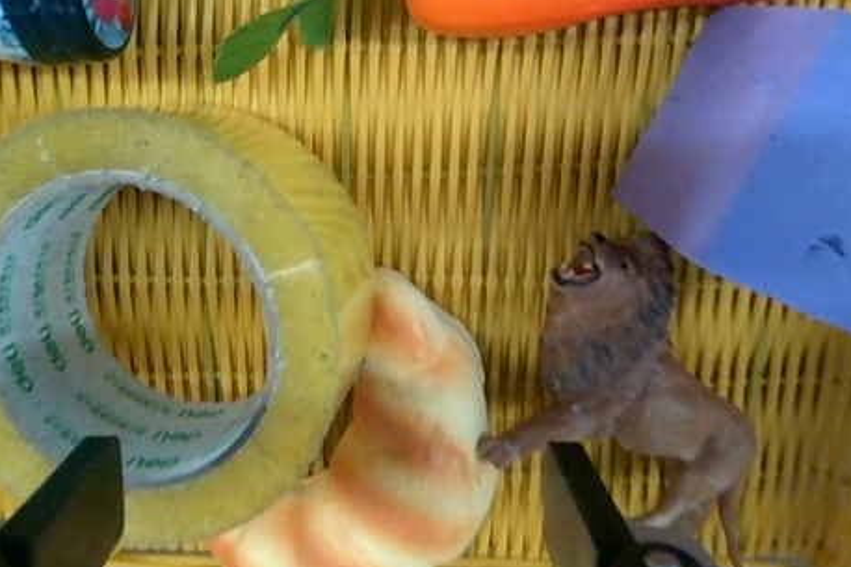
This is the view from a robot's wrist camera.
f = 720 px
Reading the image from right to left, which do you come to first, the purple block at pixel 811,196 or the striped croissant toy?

the purple block

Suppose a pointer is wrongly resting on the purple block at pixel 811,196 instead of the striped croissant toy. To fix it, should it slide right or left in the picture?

left

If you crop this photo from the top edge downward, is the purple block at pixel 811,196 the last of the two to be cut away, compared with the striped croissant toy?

no

